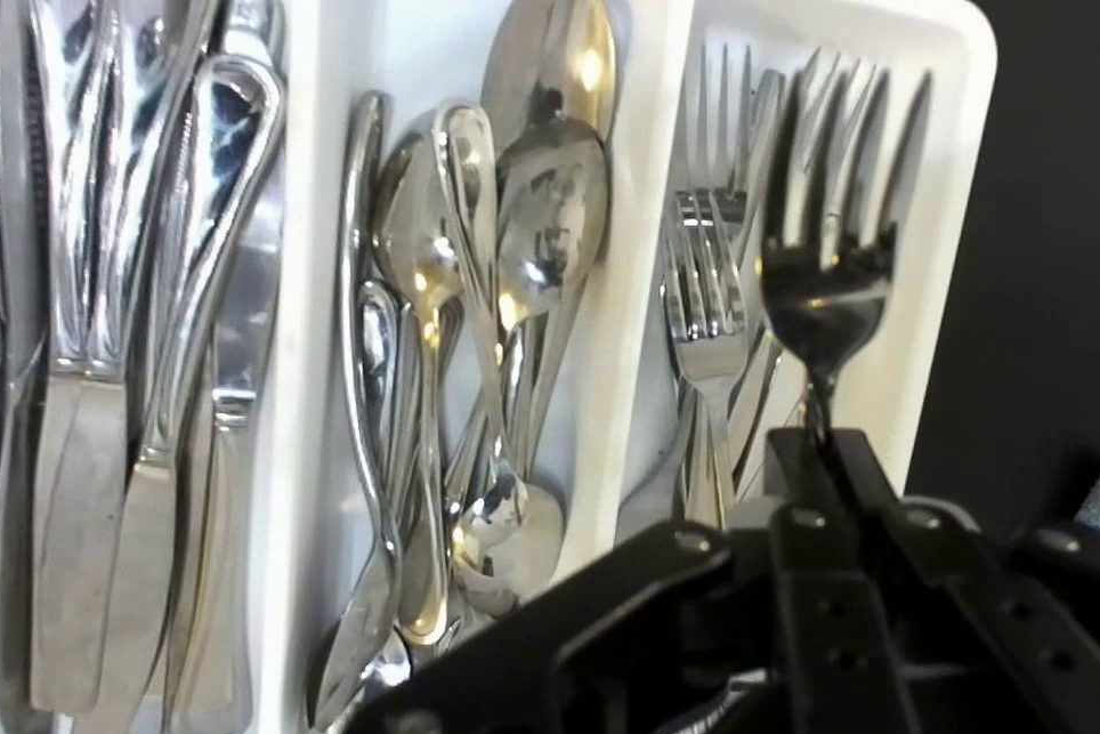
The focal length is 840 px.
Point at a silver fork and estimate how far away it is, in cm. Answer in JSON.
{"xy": [700, 272], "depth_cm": 27.6}
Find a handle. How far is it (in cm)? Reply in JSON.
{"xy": [234, 78], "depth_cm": 22.9}
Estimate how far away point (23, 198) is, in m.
0.221
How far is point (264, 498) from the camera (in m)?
0.262
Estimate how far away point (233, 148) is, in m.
0.234
